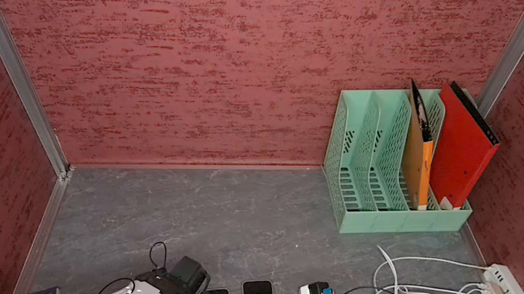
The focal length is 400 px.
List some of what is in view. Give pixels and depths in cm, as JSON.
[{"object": "orange folder", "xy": [419, 180], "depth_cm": 95.3}, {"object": "red folder", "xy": [454, 171], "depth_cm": 95.0}, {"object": "green file organizer rack", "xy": [359, 158], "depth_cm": 118.1}]
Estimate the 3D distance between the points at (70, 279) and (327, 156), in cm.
78.6
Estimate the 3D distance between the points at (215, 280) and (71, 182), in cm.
55.2
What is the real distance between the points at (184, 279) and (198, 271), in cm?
3.9
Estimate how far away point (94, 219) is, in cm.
110.9
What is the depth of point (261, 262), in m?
1.029
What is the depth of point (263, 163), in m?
1.267
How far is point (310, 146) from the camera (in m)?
1.213
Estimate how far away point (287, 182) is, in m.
1.204
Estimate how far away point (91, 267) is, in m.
1.010
